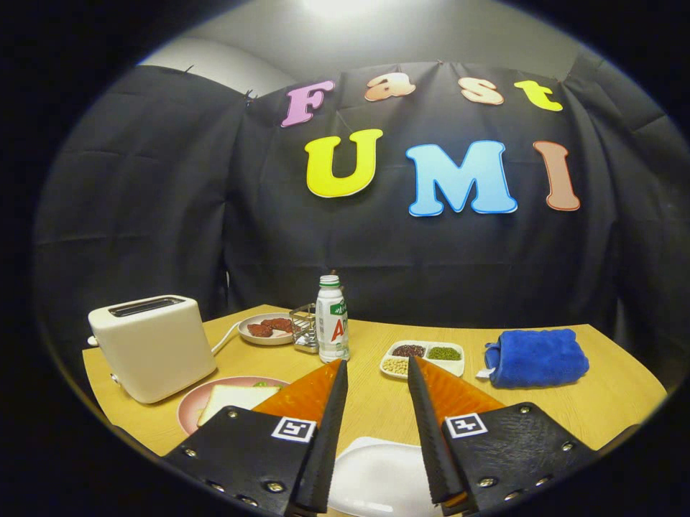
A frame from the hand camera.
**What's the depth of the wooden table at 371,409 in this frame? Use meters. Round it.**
Approximately 0.27 m.

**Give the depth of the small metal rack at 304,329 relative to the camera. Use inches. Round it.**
Approximately 20 in.

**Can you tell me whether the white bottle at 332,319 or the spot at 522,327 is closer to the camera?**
The white bottle at 332,319.

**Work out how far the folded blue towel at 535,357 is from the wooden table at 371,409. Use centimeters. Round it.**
Approximately 27 cm.

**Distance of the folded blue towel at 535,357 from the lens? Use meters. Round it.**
Approximately 0.24 m.

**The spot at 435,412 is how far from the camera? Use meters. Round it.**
Approximately 0.07 m.

